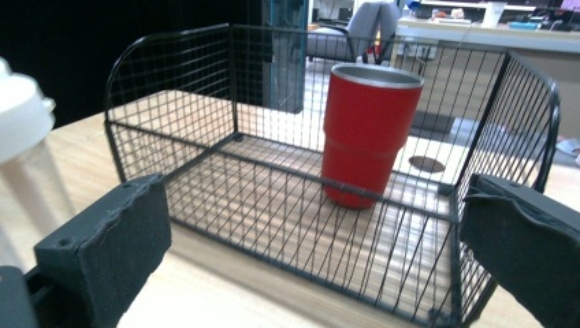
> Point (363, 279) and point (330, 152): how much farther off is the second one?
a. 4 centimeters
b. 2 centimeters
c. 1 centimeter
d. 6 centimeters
d. 6 centimeters
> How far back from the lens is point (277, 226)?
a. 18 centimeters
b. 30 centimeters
b. 30 centimeters
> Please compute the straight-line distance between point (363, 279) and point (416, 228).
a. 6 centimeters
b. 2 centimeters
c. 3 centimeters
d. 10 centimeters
d. 10 centimeters
